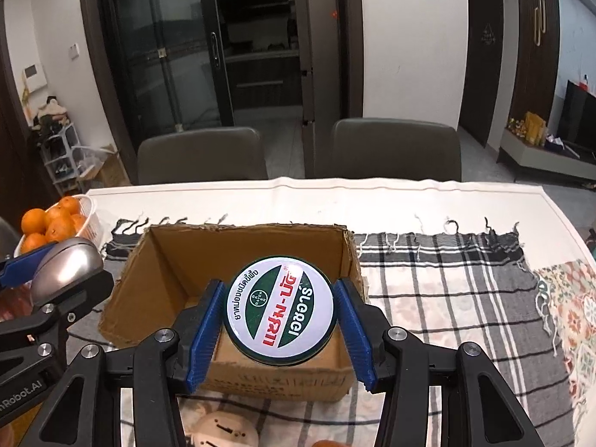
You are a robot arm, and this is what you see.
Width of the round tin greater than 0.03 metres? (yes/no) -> Yes
